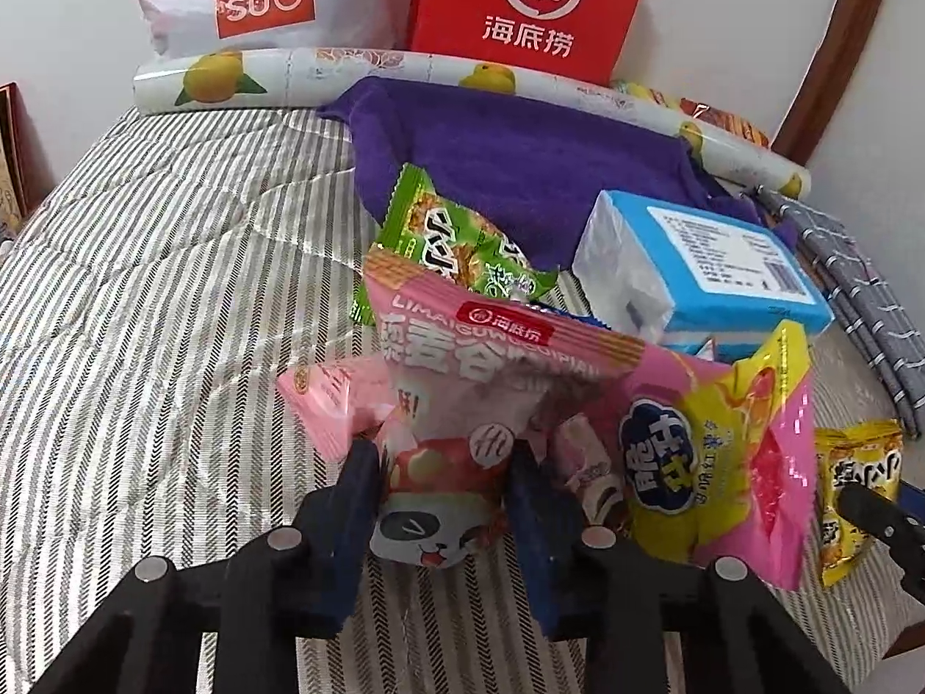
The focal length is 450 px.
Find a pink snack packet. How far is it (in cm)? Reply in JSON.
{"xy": [484, 387], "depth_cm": 11.6}
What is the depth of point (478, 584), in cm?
13.6
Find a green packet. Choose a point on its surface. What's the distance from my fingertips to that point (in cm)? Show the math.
Where the fingertips would meet: at (436, 455), depth ≈ 13.1 cm
Green packet: at (455, 247), depth ≈ 19.0 cm
Ahead = object depth − fingertip depth = 19.0 − 13.1 = 5.9 cm
Right of the fingertips ≈ 0.8 cm
Down from the fingertips ≈ -7.3 cm
Straight-line distance = √(ahead² + right² + down²) = √(5.9² + 0.8² + (-7.3)²) = 9.4 cm
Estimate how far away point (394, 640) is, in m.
0.119
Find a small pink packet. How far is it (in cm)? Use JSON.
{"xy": [330, 394], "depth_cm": 15.9}
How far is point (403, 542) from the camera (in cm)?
11.0
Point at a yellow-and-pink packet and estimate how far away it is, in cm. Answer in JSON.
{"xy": [734, 445], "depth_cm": 11.2}
